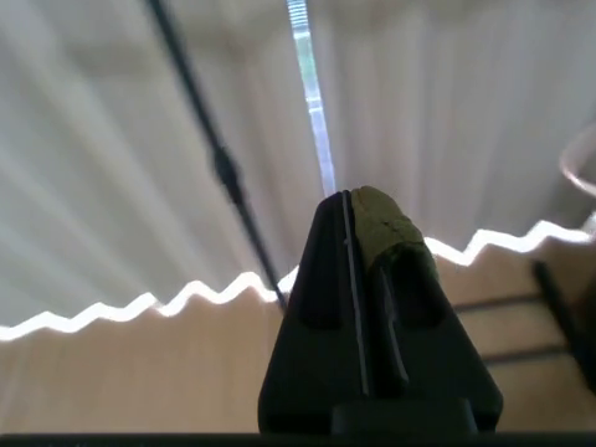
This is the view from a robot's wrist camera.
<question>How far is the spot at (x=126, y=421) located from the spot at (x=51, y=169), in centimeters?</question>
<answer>Best guess: 74.2cm.</answer>
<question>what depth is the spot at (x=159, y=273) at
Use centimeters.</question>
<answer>I'd say 125.1cm.</answer>
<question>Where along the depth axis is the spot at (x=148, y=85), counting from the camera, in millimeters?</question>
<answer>Around 742mm.</answer>
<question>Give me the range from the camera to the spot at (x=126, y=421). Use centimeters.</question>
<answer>The camera is 118.5cm from the spot at (x=126, y=421).</answer>
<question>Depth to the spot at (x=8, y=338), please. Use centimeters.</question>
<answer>The spot at (x=8, y=338) sits about 142.4cm away.</answer>
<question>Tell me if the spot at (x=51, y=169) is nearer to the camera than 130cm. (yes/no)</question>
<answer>yes</answer>
